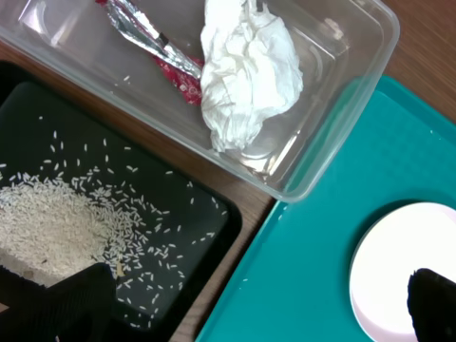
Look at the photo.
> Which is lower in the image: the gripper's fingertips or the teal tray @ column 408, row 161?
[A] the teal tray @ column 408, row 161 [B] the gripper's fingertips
B
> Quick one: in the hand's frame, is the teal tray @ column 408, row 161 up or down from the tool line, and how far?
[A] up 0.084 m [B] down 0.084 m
B
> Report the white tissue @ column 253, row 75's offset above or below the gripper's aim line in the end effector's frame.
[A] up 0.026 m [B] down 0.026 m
A
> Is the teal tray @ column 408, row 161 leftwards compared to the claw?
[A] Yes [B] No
B
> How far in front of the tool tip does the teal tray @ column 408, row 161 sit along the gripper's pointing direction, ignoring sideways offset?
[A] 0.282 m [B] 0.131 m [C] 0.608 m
A
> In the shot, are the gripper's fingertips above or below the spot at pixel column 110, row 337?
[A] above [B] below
A
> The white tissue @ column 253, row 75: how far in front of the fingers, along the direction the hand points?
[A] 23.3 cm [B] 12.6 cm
A
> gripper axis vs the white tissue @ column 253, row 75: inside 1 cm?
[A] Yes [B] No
B
